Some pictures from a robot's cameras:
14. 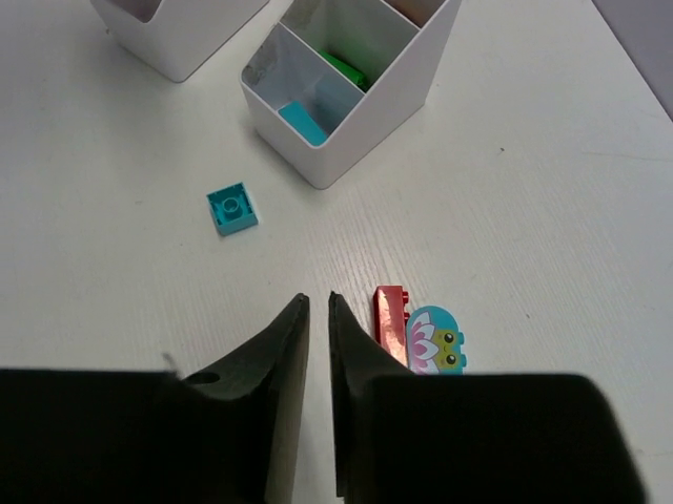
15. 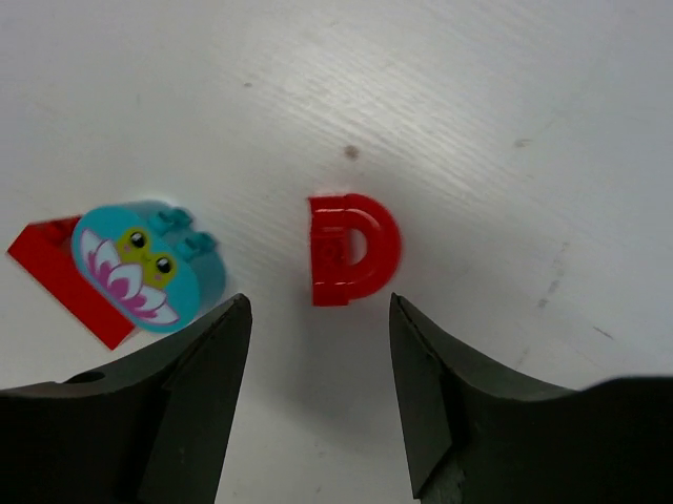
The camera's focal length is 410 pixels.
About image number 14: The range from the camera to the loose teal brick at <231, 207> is 35.0 cm.
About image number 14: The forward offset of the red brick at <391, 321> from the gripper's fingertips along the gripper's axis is 7.3 cm.
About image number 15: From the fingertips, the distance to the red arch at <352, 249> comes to 5.0 cm.
